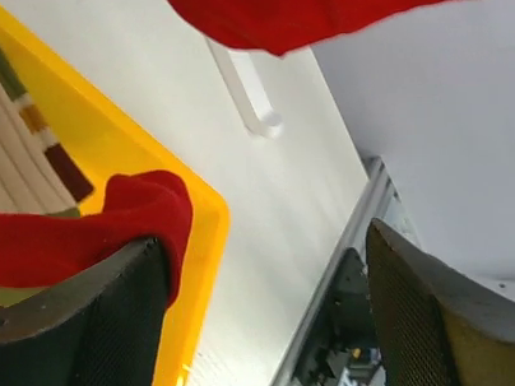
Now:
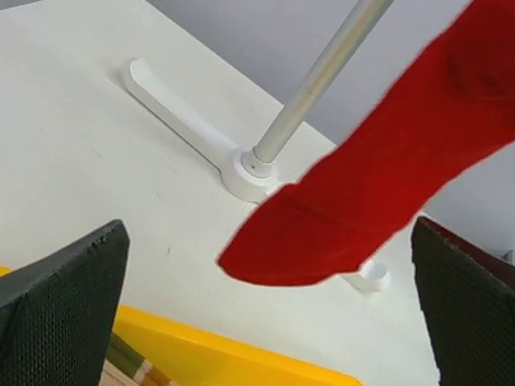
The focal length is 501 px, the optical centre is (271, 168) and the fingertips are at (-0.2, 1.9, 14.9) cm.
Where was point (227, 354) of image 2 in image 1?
[118, 125]
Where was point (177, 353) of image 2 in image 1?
[64, 104]
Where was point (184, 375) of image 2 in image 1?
[61, 127]
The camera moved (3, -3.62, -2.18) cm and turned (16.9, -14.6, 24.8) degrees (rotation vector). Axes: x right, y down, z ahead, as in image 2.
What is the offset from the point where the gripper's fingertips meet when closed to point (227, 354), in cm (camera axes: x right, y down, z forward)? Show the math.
In image 1: (118, 125)
Lens distortion: small
Without the rotation = (118, 125) rotated by (-16.9, 14.6, -24.8) degrees = (272, 310)
Shift in x = 272 - 227 = 45 px
Pixels from centre = 272 - 271 = 1 px
Depth = (focal length * move right - pixels from centre * move ahead) / shift = (501 * 3 - 1 * (-2.18)) / 45 = (1503 - (-2.18)) / 45 = 1505.18 / 45 = 33.4 cm
Right of the camera = (x - centre x) * depth / focal length = (227 - 271) * 33.4 / 501 = -2.9 cm
Down from the camera = (y - centre y) * depth / focal length = (354 - 168) * 33.4 / 501 = 12.4 cm
Offset = (right, down, depth) - fingertips = (-2.9, 12.4, 33.4) - (-0.2, 1.9, 14.9) = (-2.7, 10.5, 18.5) cm
Between the fingers? no
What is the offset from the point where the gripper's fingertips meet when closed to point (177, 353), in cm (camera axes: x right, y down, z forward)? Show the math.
In image 1: (64, 104)
Lens distortion: small
Without the rotation = (64, 104) rotated by (-16.9, 14.6, -24.8) degrees = (219, 311)
Shift in x = 219 - 177 = 42 px
Pixels from centre = 219 - 271 = -52 px
Depth = (focal length * move right - pixels from centre * move ahead) / shift = (501 * 3 - (-52) * (-2.18)) / 42 = (1503 - 113.36) / 42 = 1389.64 / 42 = 33.1 cm
Right of the camera = (x - centre x) * depth / focal length = (177 - 271) * 33.1 / 501 = -6.2 cm
Down from the camera = (y - centre y) * depth / focal length = (353 - 168) * 33.1 / 501 = 12.2 cm
Offset = (right, down, depth) - fingertips = (-6.2, 12.2, 33.1) - (-0.2, 1.9, 14.9) = (-6.0, 10.3, 18.2) cm
Between the fingers? no
